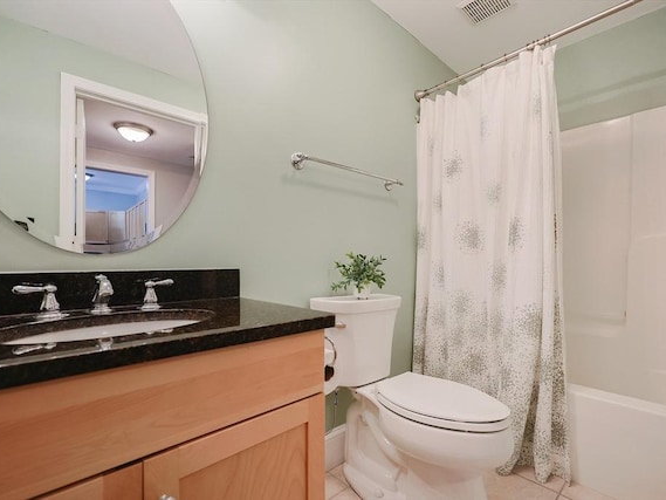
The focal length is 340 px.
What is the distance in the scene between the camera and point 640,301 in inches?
70.7

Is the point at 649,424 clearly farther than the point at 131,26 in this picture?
Yes

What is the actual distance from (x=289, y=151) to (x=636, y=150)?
6.23 ft

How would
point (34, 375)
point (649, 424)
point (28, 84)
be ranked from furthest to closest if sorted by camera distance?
point (649, 424)
point (28, 84)
point (34, 375)

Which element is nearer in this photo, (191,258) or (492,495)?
(191,258)

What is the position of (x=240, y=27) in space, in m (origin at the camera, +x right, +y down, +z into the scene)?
(-0.33, -0.81, 1.23)

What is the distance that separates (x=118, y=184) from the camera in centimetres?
99

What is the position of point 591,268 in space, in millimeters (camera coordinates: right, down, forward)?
(1531, 111, 1969)

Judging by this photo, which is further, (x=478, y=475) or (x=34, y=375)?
(x=478, y=475)

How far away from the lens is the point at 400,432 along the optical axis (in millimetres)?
1114

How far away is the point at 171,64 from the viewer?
3.48 ft

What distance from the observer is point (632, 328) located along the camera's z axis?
182cm

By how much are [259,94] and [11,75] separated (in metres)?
0.70

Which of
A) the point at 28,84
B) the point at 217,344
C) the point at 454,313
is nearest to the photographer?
the point at 217,344

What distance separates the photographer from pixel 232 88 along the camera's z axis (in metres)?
1.20

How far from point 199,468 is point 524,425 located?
57.7 inches

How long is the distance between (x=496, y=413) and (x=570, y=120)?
1959mm

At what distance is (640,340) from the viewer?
179 cm

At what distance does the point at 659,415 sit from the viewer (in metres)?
1.23

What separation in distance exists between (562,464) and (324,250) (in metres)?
1.38

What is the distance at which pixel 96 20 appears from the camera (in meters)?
0.93

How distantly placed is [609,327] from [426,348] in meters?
1.06

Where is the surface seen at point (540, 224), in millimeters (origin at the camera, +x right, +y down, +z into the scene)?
(917, -114, 1476)
